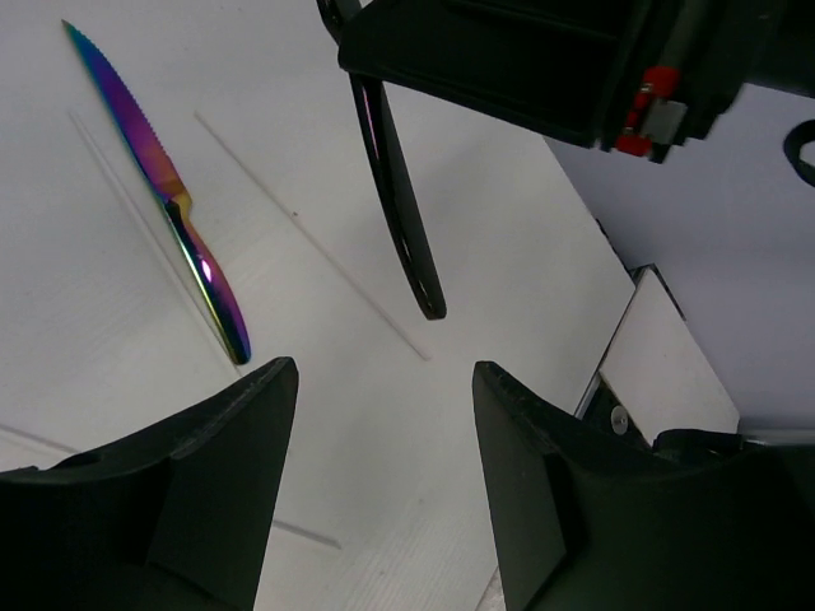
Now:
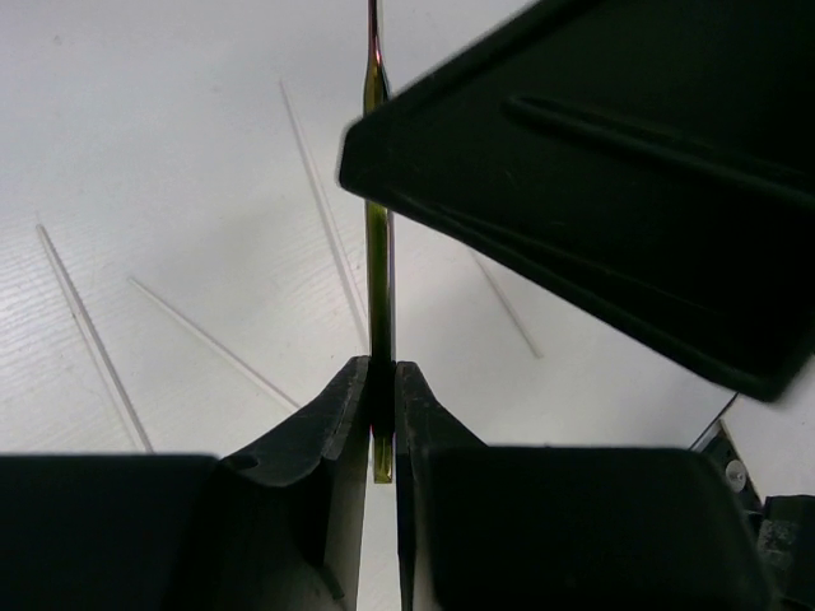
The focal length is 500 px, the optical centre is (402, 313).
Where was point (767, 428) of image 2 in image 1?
[637, 368]
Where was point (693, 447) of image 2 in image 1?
[580, 404]
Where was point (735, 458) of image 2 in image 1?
[617, 404]
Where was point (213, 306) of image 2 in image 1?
[37, 403]
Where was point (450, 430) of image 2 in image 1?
on the gripper
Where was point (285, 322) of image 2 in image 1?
[137, 398]
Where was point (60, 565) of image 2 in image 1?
on the gripper
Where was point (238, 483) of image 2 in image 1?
on the gripper
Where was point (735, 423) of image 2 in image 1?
[611, 371]
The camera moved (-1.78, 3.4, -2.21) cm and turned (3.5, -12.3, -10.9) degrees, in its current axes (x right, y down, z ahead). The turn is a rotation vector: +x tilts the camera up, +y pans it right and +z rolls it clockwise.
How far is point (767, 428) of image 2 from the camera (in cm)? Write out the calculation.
Same point in image 1: (637, 368)
Lens distortion: small
Without the rotation = (637, 368) rotated by (-3.5, 12.3, 10.9) degrees = (768, 470)
Disparity in y = 470 − 428 = 42 px
Pixels from centre = 470 − 313 = 157 px
Depth = (focal length × move down − pixels from centre × move ahead) / disparity = (500 × 3.4 − 157 × (-2.21)) / 42 = (1700 − (-346.97)) / 42 = 2046.97 / 42 = 48.7 cm
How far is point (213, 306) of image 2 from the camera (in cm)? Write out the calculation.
Same point in image 1: (37, 403)
Lens distortion: small
Without the rotation = (37, 403) rotated by (-3.5, 12.3, 10.9) degrees = (167, 368)
Disparity in y = 368 − 306 = 62 px
Pixels from centre = 368 − 313 = 55 px
Depth = (focal length × move down − pixels from centre × move ahead) / disparity = (500 × 3.4 − 55 × (-2.21)) / 62 = (1700 − (-121.55)) / 62 = 1821.55 / 62 = 29.4 cm
